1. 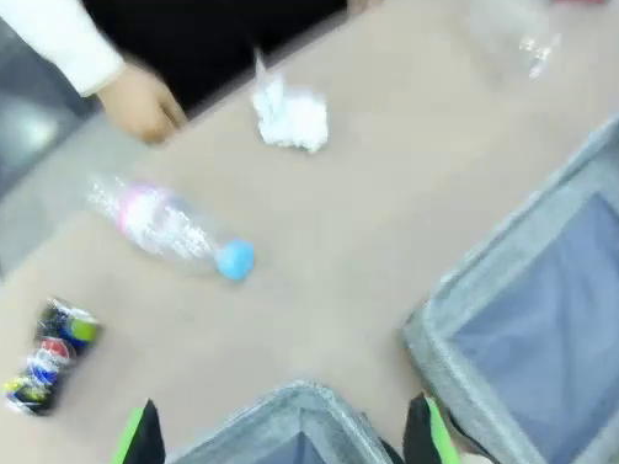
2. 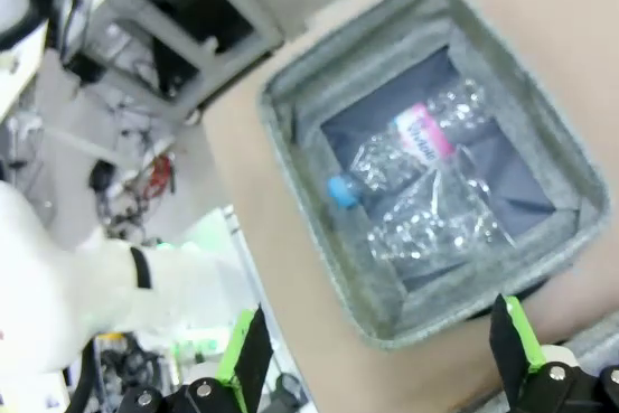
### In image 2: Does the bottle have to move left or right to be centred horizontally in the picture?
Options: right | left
left

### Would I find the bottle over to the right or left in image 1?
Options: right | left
left

